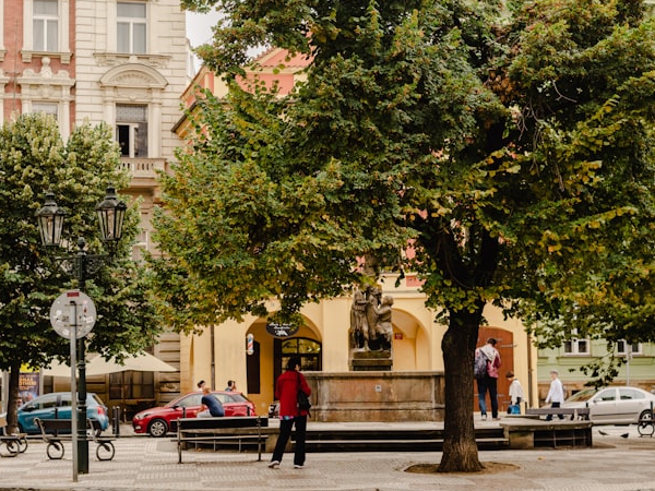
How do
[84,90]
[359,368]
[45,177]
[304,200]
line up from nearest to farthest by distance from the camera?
[304,200], [359,368], [45,177], [84,90]

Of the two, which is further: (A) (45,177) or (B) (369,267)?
(A) (45,177)

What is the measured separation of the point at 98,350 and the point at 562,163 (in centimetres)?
2070

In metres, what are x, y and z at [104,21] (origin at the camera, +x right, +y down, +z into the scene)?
(-7.30, -7.34, 40.19)

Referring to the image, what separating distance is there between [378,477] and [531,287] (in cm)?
368

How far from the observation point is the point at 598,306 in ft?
81.2

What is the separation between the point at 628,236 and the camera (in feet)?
60.8

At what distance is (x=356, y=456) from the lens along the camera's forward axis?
21.9 metres

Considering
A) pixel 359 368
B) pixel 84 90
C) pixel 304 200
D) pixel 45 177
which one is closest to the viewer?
pixel 304 200

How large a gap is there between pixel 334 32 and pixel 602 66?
3787 millimetres

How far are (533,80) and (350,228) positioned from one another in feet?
10.6

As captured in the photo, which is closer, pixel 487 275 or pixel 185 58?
pixel 487 275

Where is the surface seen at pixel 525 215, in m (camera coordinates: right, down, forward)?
(2.74, -0.42, 17.36)

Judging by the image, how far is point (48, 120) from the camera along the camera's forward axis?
114 ft

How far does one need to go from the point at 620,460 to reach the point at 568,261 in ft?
17.4

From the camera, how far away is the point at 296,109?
16.8 metres

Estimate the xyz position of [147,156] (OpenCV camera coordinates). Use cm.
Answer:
(-588, -291, 4043)

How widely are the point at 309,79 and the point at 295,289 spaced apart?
2982 mm

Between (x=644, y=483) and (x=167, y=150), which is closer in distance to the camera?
(x=644, y=483)

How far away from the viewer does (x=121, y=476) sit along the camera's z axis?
61.5 feet

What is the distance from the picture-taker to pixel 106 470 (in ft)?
65.3

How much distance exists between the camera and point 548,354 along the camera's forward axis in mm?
45242

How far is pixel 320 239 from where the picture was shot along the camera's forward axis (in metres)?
16.1
